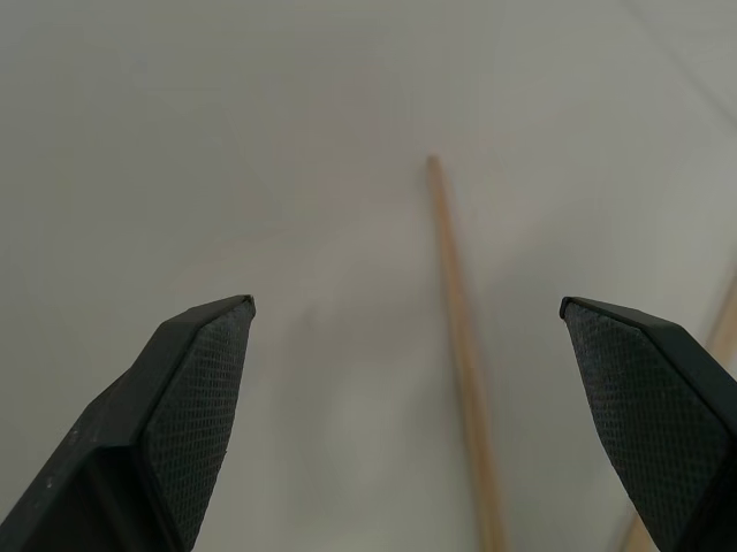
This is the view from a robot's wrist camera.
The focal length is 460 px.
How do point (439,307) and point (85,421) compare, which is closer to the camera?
point (85,421)
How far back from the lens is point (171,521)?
roughly 63 mm
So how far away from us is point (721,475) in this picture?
roughly 60 mm
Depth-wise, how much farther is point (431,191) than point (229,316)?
roughly 78 mm
